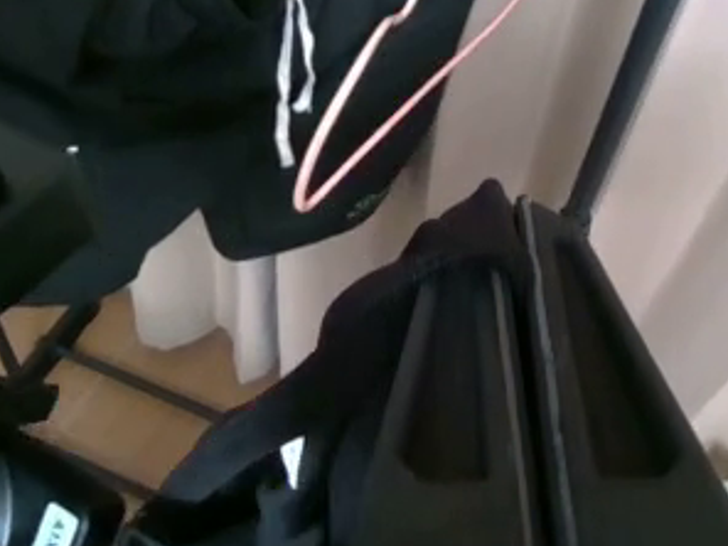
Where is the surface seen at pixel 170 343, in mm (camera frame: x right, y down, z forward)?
(-336, 124, 1471)

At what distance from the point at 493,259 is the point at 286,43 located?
1.755 ft

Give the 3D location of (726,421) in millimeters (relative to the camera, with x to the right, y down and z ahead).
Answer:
(484, 199, 1029)

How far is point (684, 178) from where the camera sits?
820mm

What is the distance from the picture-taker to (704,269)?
2.942ft

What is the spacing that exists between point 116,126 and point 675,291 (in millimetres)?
666

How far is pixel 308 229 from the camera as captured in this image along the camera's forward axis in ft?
2.829

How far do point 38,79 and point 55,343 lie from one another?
97.9 centimetres

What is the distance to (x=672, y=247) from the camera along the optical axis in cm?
91.4

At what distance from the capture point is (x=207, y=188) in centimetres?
74.3

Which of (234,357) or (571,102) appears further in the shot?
(234,357)

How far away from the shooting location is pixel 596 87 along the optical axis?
0.778 meters

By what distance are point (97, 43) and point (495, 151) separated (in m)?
0.476

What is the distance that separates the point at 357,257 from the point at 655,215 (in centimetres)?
42.6

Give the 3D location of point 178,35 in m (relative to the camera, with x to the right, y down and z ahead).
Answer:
(-0.125, -0.162, 0.562)

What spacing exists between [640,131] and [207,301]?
0.873 meters

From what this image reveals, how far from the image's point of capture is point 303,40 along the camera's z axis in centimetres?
61.6

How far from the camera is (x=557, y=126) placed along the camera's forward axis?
0.860m

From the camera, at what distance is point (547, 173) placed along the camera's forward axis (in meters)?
0.910
